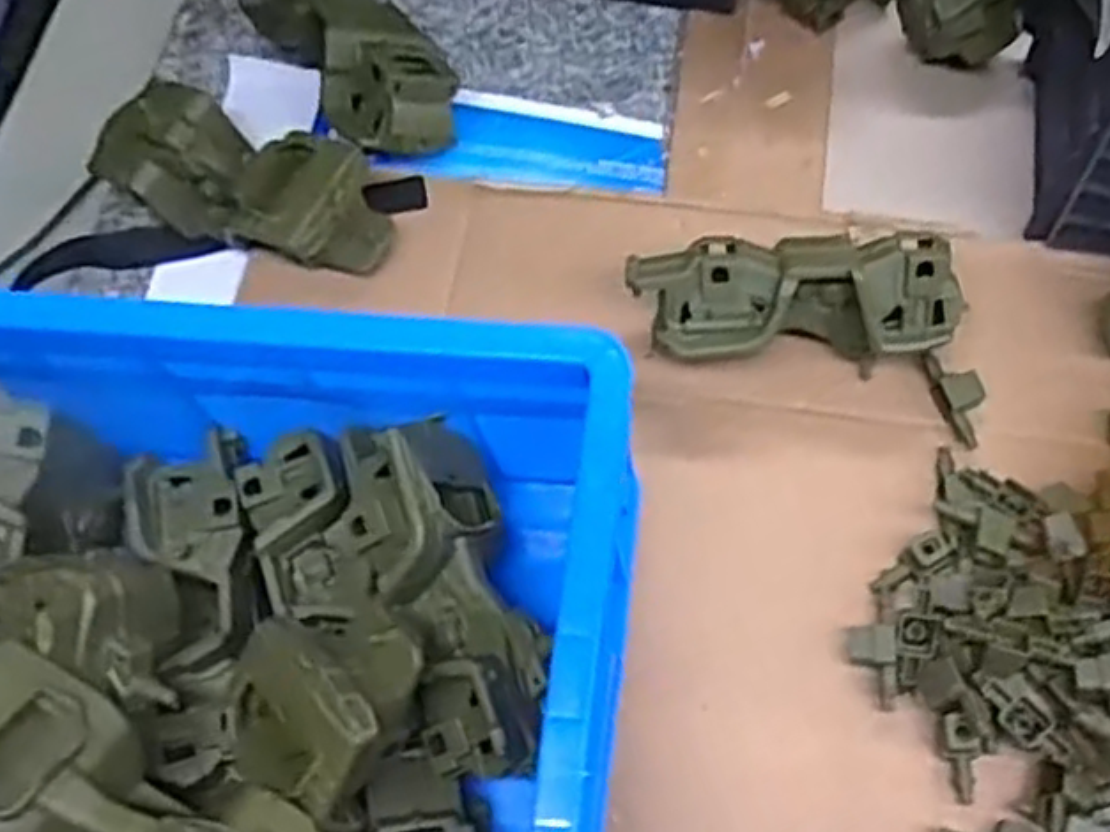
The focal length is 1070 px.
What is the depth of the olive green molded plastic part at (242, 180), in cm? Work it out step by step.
Endpoints: (100, 132), (394, 236)
Physical span ≈ 19.3 cm
Span in pixels = √((394 − 100)² + (236 − 132)²) = 312 px
Depth = focal length × physical span ÷ span in pixels = 1070 × 19.3 ÷ 312 = 66.2 cm
